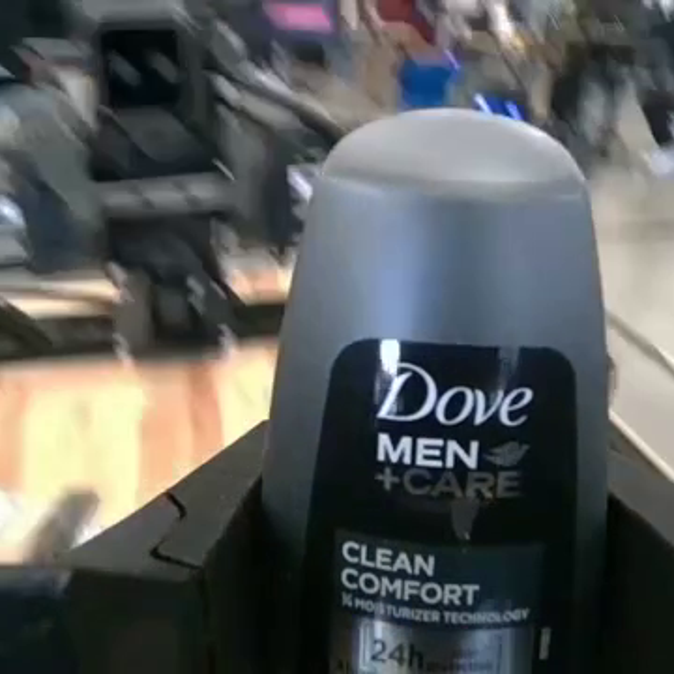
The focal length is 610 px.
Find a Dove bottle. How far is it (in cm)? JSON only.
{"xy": [433, 495], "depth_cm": 6.9}
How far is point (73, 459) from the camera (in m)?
0.504
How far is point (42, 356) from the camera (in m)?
0.629
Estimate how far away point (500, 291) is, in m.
0.068
